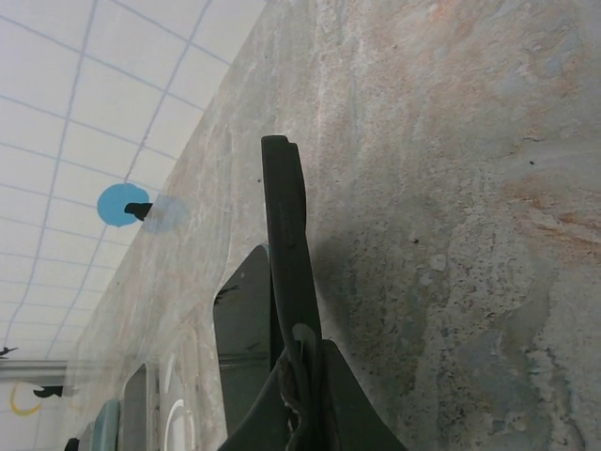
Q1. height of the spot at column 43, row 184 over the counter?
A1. 11.8 cm.

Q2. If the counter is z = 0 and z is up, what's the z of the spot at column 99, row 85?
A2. 9.3 cm.

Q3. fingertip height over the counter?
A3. 4.7 cm.

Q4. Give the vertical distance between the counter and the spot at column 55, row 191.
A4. 10.4 cm.

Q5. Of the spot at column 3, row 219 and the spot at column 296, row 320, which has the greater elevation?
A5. The spot at column 3, row 219.

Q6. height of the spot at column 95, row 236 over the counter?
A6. 4.3 cm.

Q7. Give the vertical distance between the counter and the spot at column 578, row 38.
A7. 0.0 cm.

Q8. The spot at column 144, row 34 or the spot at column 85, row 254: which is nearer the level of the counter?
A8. The spot at column 85, row 254.

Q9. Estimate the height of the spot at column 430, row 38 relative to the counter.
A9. 0.0 cm.

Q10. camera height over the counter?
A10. 11.1 cm.

